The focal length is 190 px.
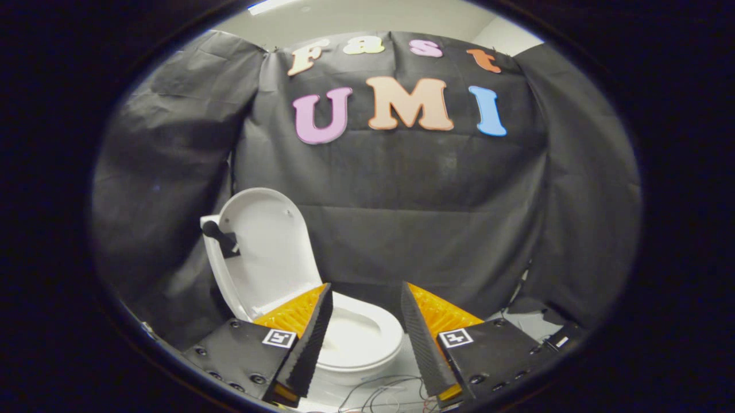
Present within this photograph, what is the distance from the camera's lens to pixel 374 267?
753 mm

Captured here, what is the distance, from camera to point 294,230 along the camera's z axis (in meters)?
0.61

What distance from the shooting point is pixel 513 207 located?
61.6 cm

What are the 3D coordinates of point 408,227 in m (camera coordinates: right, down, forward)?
(0.141, 0.059, 0.714)

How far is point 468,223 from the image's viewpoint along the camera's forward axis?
66.7 cm

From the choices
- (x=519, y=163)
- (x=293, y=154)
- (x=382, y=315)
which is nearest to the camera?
(x=382, y=315)

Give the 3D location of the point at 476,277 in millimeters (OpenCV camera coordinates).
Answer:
(440, 309, 663)

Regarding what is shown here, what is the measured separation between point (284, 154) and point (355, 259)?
0.63m

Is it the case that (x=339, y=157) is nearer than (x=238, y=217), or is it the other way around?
(x=238, y=217)

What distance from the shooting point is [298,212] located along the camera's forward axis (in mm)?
604

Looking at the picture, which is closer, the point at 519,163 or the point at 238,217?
the point at 238,217

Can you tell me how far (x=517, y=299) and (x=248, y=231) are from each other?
1.12 m

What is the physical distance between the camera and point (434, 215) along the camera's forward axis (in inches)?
27.19

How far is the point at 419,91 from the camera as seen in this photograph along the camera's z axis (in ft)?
1.91

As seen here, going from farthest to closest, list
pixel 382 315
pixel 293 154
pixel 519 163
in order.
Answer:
pixel 293 154, pixel 519 163, pixel 382 315

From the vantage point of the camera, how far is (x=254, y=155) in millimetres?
759

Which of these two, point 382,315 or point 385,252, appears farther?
point 385,252

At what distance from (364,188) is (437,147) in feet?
1.10

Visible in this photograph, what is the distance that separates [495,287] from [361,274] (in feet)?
2.01

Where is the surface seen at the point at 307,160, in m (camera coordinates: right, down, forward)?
(-0.278, -0.263, 0.750)

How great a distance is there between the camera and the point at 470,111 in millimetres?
572

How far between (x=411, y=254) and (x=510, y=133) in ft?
2.40

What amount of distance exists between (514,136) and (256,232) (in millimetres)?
1043
